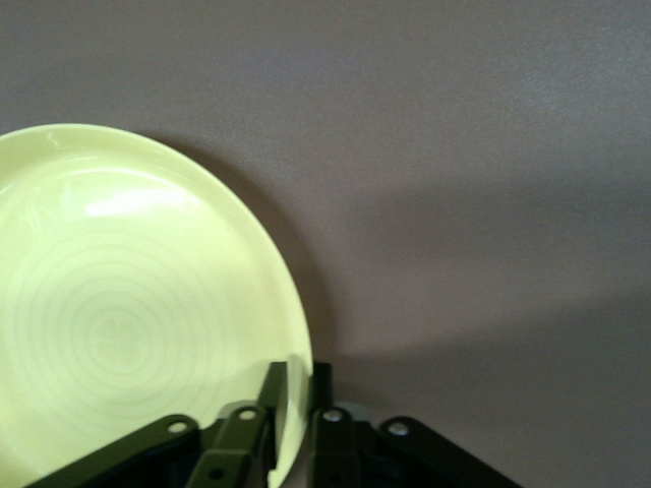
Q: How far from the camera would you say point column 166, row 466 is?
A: 4 inches
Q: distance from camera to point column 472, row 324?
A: 6 inches
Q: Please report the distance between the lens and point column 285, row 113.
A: 6 inches
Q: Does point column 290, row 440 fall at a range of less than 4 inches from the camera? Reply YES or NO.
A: NO
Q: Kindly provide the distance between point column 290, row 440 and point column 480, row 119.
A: 5 inches
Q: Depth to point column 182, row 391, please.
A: 6 inches
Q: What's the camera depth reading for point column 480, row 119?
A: 6 inches
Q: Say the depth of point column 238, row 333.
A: 6 inches
